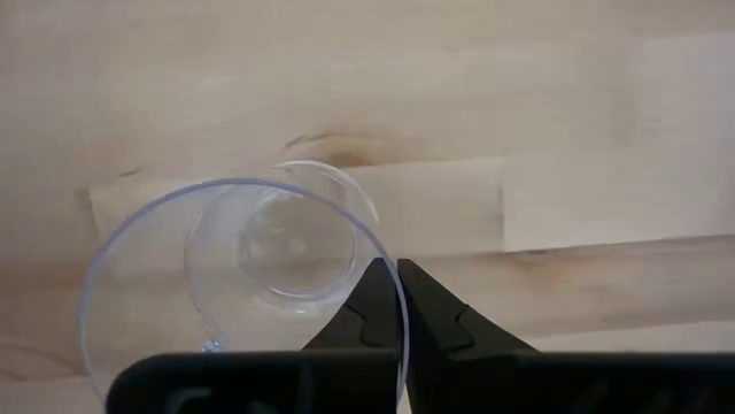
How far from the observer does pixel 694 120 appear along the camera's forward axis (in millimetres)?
168

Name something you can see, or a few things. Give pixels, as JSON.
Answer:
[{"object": "small clear glass cup", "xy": [248, 286]}]

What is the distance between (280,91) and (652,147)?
0.172 meters

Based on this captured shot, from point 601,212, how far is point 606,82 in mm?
59

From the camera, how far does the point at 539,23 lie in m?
0.160

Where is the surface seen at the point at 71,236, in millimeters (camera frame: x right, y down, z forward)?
(-136, 13, 172)

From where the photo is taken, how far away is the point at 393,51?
16.1 cm

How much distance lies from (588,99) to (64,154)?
0.237 metres

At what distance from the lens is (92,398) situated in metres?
0.187

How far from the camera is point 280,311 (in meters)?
0.178

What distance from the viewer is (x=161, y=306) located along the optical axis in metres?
0.179

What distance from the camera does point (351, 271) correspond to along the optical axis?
175 mm

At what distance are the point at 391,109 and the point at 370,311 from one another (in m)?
0.113

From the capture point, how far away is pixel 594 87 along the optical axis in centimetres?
16.5

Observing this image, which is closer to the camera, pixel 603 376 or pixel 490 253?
pixel 603 376

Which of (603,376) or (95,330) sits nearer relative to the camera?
(603,376)

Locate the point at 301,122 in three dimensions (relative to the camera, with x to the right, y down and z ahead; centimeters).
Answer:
(-2.8, -3.9, 16.5)

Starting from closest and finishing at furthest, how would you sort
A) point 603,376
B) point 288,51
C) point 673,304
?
point 603,376 < point 288,51 < point 673,304
